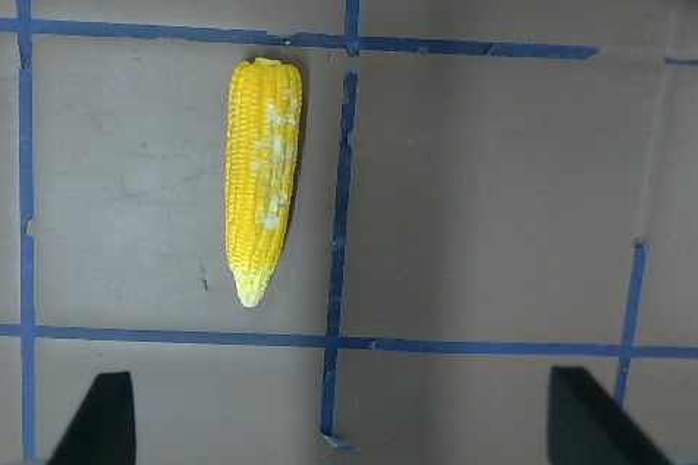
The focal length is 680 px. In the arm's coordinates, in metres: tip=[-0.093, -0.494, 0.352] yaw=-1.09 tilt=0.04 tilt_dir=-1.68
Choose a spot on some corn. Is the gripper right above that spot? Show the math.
Corn: pixel (264, 113)
Spot straight below the gripper: (288, 162)
Error right in the picture ~ -0.016 m
Error up in the picture ~ 0.036 m
Picture right, in the arm's axes = (cos(yaw), sin(yaw)) = (cos(-1.09), sin(-1.09)) = (0.462, -0.887)
Picture up, in the arm's axes = (-sin(yaw), cos(yaw)) = (0.887, 0.462)
Move = error right * picture right + error up * picture up = -0.016 * (0.462, -0.887) + 0.036 * (0.887, 0.462) = (0.025, 0.031) m
Target = tip + move = (-0.093, -0.494) + (0.025, 0.031) = (-0.068, -0.463) m
Distance to move = sqrt(0.025**2 + 0.031**2) = 0.040 m
Lined up (within 0.02 m)? 0.040 >= 0.02, so no
